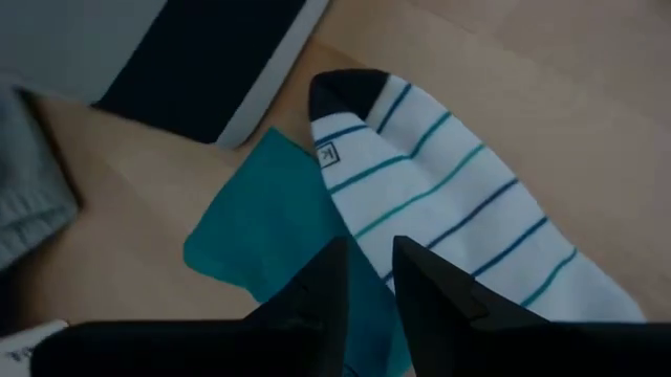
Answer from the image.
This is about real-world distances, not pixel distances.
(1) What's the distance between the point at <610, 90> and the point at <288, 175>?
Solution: Approximately 154mm.
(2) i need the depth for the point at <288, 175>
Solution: Estimated at 161mm.
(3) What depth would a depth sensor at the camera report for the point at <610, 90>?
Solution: Roughly 154mm.
